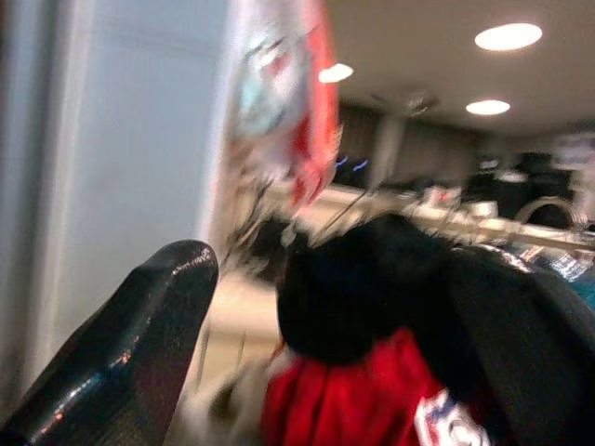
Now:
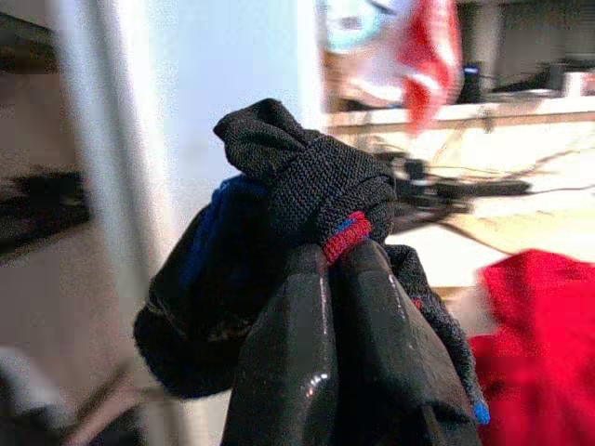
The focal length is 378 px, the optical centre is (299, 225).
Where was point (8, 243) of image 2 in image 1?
out of view
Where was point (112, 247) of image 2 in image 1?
out of view
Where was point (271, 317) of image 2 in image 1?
on the gripper
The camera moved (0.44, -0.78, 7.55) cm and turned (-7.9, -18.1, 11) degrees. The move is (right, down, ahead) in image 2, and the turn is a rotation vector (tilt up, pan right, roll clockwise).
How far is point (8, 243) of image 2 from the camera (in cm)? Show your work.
Same point in image 1: out of view, so can't triangulate
Depth ≈ 87.7 cm
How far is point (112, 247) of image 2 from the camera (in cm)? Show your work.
Same point in image 1: out of view, so can't triangulate
Depth ≈ 31.0 cm
